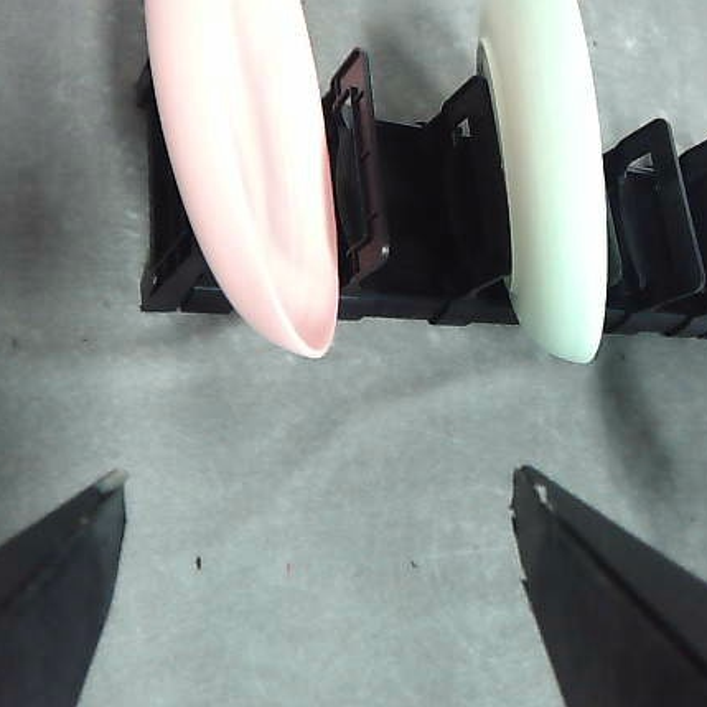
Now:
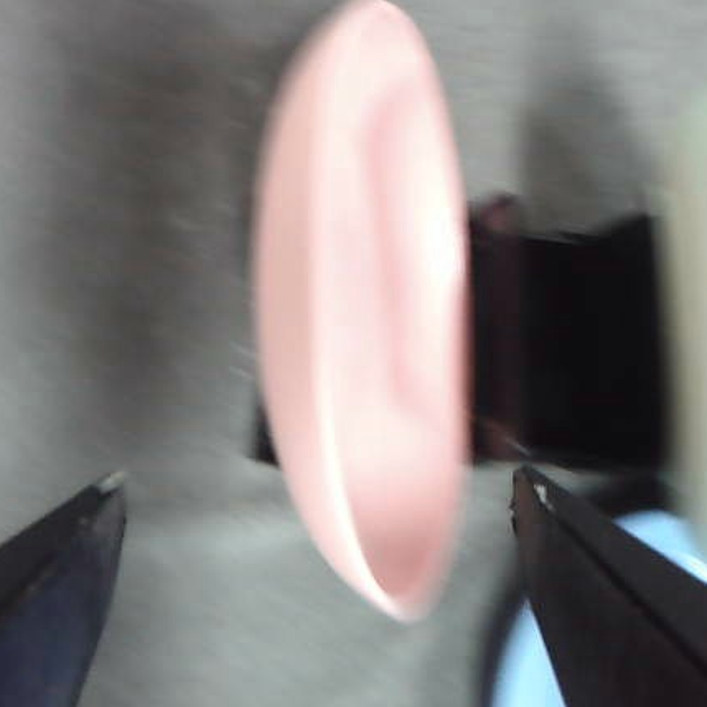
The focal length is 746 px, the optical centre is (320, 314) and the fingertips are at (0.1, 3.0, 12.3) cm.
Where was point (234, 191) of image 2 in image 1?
[108, 72]
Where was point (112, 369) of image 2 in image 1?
[2, 224]
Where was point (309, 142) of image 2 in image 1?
out of view
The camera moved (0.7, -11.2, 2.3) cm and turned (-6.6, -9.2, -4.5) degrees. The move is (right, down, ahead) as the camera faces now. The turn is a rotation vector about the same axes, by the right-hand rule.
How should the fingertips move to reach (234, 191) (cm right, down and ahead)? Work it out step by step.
In image 1: (108, 72)
Lens distortion: small
With the camera's turn undone = (108, 72) rotated by (6.6, 9.2, 4.5) degrees = (249, -30)
Disparity in y = -30 - 191 = -221 px
Pixels from centre = -30 - 314 = -344 px
Depth = (focal length × move down - pixels from centre × move ahead) / disparity = (746 × (-11.2) - (-344) × 2.3) / (-221) = (-8355.2 - (-791.2)) / (-221) = -7564 / (-221) = 34.2 cm
Right of the camera = (x - centre x) × depth / focal length = (234 - 320) × 34.2 / 746 = -3.9 cm
Down from the camera = (y - centre y) × depth / focal length = (191 - 314) × 34.2 / 746 = -5.6 cm
From the fingertips = (right, down, depth) - fingertips = (-3.9, -5.6, 34.2) - (0.1, 3.0, 12.3) = (-4.0, -8.6, 21.9) cm
Between the fingers? no
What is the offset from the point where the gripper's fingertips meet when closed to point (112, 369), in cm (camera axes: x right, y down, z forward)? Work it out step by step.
In image 1: (2, 224)
Lens distortion: small
With the camera's turn undone = (2, 224) rotated by (6.6, 9.2, 4.5) degrees = (141, 123)
Disparity in y = 123 - 369 = -246 px
Pixels from centre = 123 - 314 = -191 px
Depth = (focal length × move down - pixels from centre × move ahead) / disparity = (746 × (-11.2) - (-191) × 2.3) / (-246) = (-8355.2 - (-439.3)) / (-246) = -7915.9 / (-246) = 32.2 cm
Right of the camera = (x - centre x) × depth / focal length = (112 - 320) × 32.2 / 746 = -9.0 cm
Down from the camera = (y - centre y) × depth / focal length = (369 - 314) × 32.2 / 746 = 2.4 cm
From the fingertips = (right, down, depth) - fingertips = (-9.0, 2.4, 32.2) - (0.1, 3.0, 12.3) = (-9.1, -0.6, 19.9) cm
Between the fingers? no
